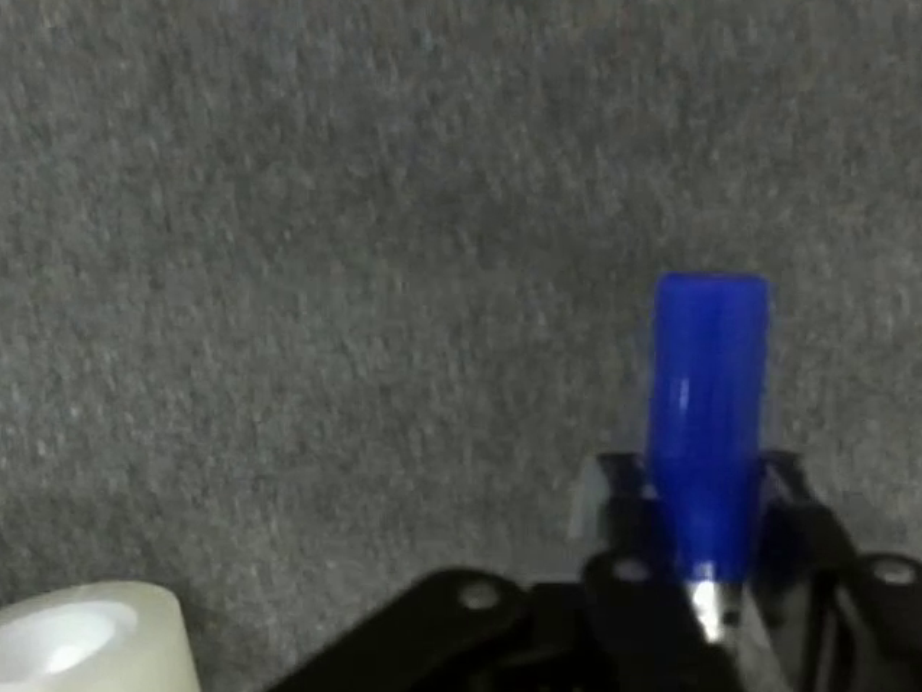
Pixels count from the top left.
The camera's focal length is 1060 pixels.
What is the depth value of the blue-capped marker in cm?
16.0

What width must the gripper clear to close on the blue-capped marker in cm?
1.7

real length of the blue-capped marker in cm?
4.7

